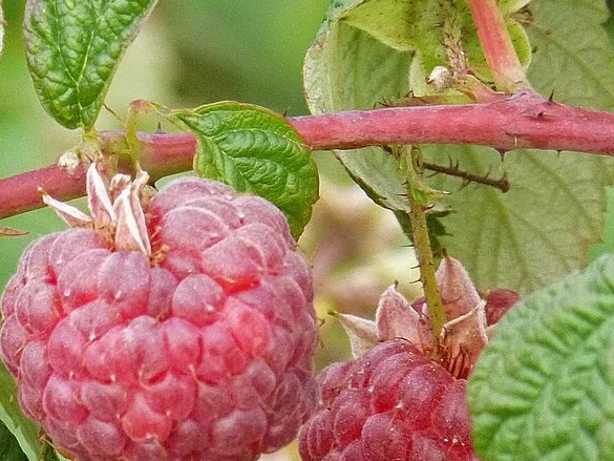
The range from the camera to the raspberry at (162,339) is 0.15 metres.
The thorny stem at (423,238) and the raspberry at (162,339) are 0.03 metres apart.
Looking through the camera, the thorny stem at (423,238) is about 0.17 metres away.
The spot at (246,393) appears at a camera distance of 0.15 metres.
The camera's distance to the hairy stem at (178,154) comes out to 0.17 metres.
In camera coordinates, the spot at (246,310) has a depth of 0.15 metres.
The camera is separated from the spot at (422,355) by 0.17 metres.
